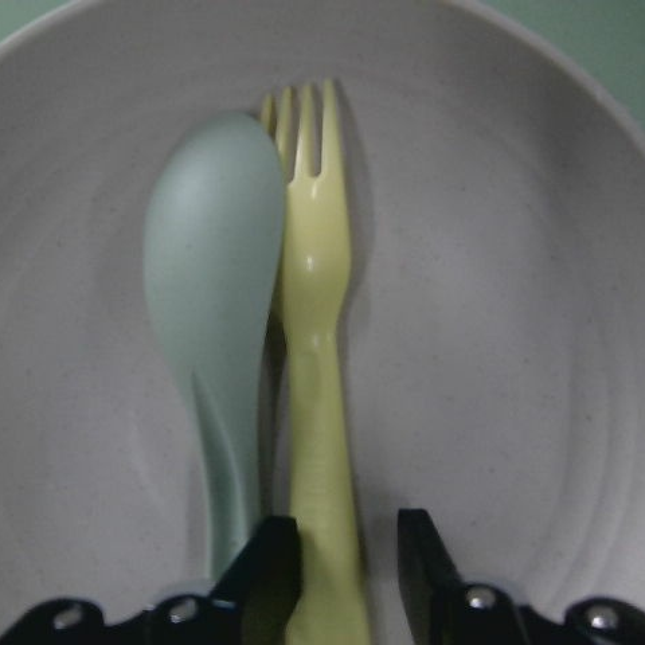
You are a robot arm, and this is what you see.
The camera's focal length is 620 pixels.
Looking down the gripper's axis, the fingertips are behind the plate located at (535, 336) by 0.2 inches.
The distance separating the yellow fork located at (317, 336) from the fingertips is 2.2 inches.
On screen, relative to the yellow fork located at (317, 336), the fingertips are lower.
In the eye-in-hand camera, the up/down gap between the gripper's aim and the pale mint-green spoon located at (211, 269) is 2.8 inches up.
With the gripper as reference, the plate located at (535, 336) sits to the right.
